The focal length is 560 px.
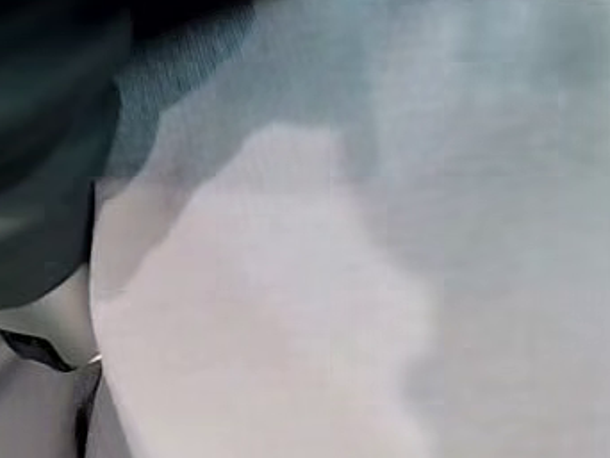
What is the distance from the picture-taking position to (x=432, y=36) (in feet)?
0.265

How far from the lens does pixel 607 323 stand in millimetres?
83

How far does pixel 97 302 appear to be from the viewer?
80 millimetres

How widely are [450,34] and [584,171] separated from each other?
25 mm

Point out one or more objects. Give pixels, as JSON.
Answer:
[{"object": "cloth", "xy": [450, 368]}]

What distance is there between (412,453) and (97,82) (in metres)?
0.066

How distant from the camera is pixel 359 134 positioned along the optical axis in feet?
0.262

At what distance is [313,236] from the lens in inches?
3.16

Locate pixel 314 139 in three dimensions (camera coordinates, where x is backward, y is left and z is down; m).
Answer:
(-0.078, -0.001, -0.012)

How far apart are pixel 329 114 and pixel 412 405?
0.043 m

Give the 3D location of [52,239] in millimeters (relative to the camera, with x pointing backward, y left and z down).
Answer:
(-70, 33, 1)

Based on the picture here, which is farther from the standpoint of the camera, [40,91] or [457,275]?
[457,275]

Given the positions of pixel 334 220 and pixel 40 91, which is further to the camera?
pixel 334 220

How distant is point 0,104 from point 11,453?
0.067 metres

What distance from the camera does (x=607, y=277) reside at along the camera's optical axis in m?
0.084

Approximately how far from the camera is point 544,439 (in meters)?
0.082

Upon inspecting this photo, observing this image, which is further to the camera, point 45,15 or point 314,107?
point 314,107

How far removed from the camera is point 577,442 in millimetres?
81
